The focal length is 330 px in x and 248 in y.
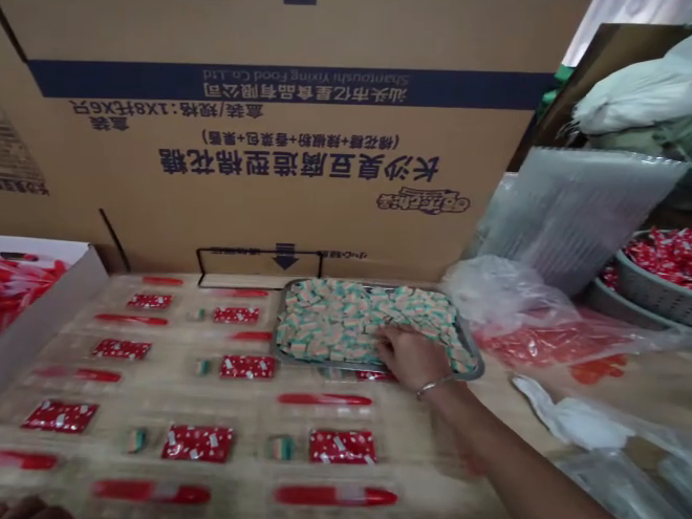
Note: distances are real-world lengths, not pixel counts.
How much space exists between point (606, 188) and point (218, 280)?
64.6 cm

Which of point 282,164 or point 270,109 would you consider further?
point 282,164

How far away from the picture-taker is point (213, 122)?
392mm

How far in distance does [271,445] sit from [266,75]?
581 mm

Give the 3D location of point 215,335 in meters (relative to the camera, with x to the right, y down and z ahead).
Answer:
(-0.214, 0.161, 0.552)

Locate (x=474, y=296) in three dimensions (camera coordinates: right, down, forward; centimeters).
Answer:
(21.7, 7.7, 64.1)

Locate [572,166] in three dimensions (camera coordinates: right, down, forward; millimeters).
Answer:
(289, -163, 453)

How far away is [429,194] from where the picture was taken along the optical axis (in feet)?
1.74

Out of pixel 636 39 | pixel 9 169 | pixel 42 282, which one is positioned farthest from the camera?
pixel 636 39

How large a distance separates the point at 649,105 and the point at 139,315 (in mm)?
1490

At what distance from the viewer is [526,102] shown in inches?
16.25

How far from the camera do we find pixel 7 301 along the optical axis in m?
0.50

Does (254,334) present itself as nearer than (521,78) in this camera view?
No

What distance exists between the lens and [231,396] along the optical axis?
0.48 meters

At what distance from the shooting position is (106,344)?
505 millimetres

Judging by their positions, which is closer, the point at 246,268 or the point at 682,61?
the point at 246,268

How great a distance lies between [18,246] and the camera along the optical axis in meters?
0.56

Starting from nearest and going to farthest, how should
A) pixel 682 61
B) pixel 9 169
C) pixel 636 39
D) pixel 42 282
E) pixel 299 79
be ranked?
pixel 299 79 → pixel 9 169 → pixel 42 282 → pixel 682 61 → pixel 636 39

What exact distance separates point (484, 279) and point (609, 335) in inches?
6.64

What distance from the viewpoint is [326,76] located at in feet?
1.18

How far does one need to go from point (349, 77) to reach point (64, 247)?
60.6cm

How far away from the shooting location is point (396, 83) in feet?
1.23

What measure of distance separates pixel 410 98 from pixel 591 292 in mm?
578
